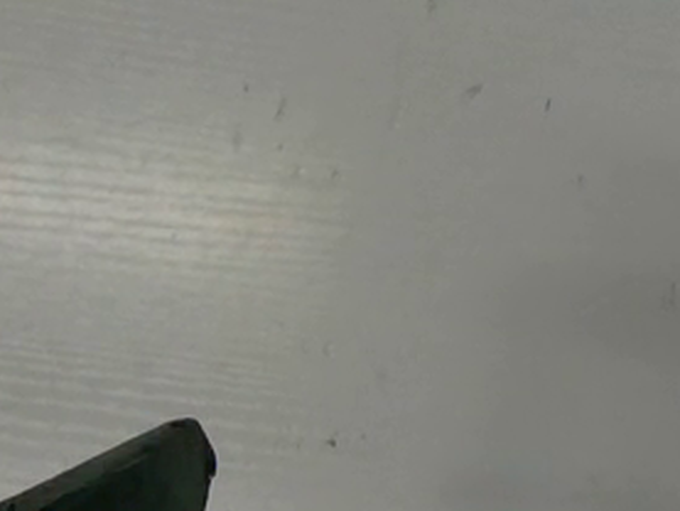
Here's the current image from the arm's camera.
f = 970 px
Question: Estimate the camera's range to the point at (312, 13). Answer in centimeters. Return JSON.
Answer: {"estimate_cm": 26.7}

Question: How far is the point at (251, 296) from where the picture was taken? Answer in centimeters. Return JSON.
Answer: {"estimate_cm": 26.2}

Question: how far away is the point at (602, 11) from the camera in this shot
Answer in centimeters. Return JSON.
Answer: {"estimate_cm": 25.2}

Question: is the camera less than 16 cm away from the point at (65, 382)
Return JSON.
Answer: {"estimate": false}

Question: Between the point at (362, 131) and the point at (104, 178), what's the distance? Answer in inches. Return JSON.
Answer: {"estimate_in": 2.8}

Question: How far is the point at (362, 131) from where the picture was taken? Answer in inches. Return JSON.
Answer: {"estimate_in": 10.3}

